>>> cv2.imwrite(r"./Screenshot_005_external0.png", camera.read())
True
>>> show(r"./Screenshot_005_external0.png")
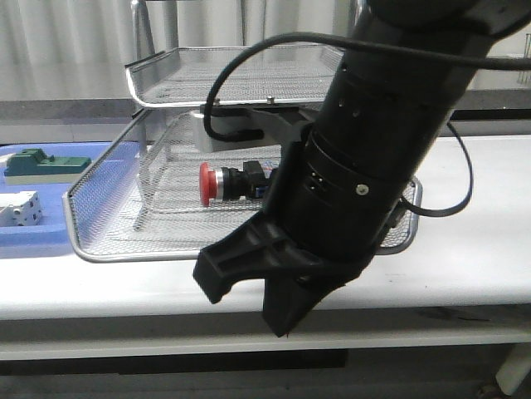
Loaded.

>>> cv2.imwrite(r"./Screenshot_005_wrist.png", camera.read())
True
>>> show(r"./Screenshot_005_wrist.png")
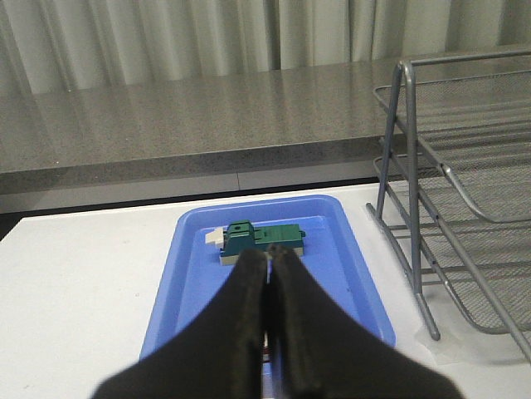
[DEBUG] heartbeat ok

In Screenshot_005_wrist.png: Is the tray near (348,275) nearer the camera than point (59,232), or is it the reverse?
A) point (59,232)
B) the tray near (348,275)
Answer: B)
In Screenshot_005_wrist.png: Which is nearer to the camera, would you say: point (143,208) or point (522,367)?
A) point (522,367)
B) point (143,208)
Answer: A)
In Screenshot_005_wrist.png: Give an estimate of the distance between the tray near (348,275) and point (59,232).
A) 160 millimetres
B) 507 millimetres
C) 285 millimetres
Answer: B)
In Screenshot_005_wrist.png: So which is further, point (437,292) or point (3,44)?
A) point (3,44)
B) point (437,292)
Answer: A)
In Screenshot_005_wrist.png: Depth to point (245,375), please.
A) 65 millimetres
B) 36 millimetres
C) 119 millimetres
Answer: A)
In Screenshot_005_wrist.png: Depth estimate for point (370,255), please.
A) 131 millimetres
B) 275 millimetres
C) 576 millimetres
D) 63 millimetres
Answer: C)
